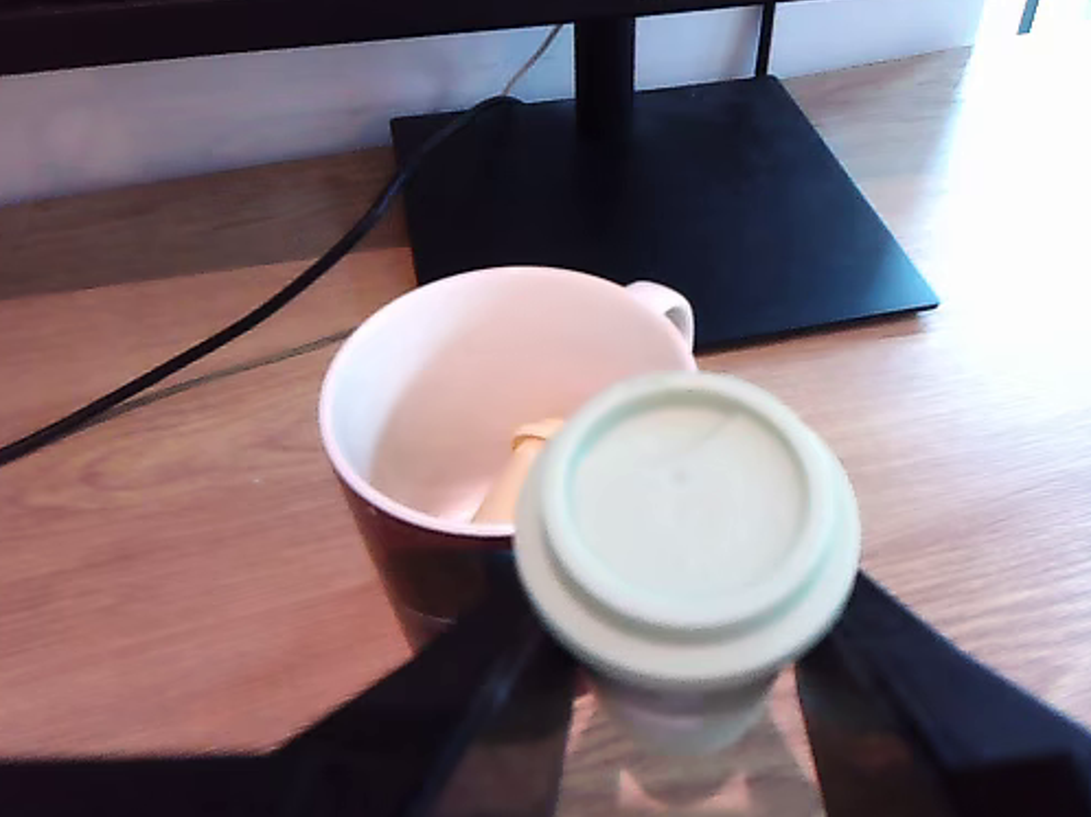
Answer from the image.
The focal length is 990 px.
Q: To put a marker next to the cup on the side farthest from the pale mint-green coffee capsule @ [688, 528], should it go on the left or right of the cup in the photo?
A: left
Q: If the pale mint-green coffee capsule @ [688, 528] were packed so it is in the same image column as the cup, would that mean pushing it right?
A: no
